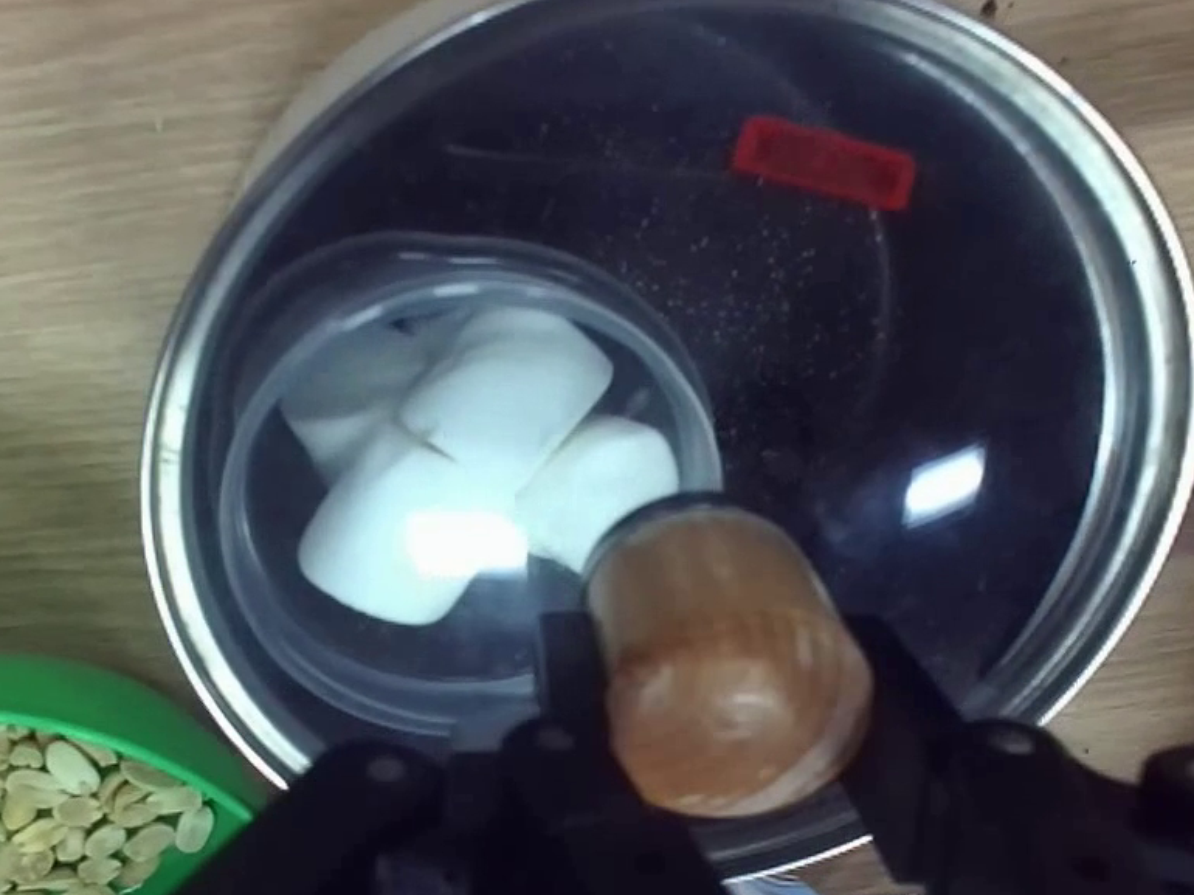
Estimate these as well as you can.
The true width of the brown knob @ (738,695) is 3.2 cm.
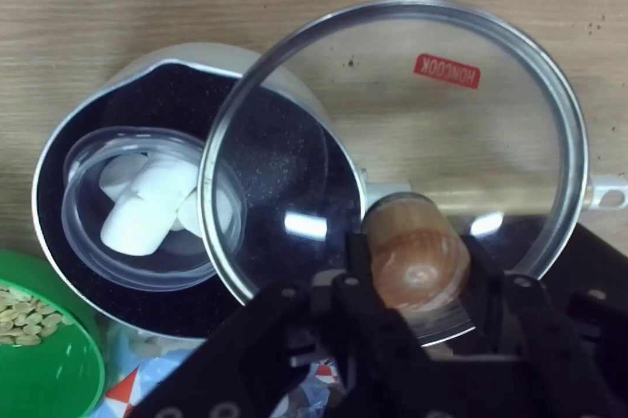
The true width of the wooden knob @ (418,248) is 3.3 cm.
